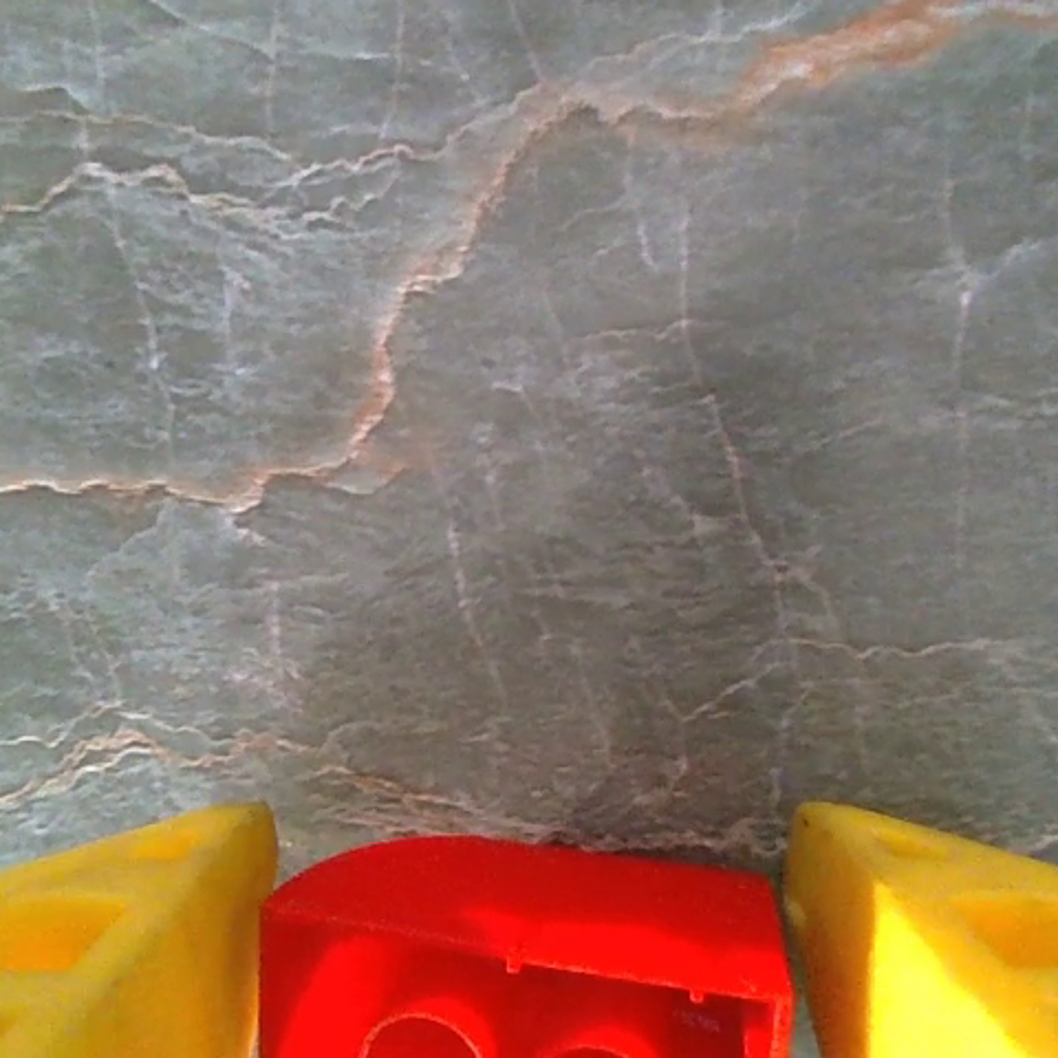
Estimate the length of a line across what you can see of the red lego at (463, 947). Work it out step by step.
Actual size ≈ 4.8 cm
Edges: (263, 947), (781, 947)
Apparent size = 781 − 263 = 518 px
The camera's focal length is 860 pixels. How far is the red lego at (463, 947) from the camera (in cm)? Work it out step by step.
Distance = focal length × actual size / apparent size = 860 × 4.8 / 518 = 8.0 cm
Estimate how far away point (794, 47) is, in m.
0.09
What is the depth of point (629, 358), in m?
0.09
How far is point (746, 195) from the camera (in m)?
0.09
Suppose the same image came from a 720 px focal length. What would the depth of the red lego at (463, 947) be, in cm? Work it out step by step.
Distance = focal length × actual size / apparent size = 720 × 4.8 / 518 = 6.7 cm
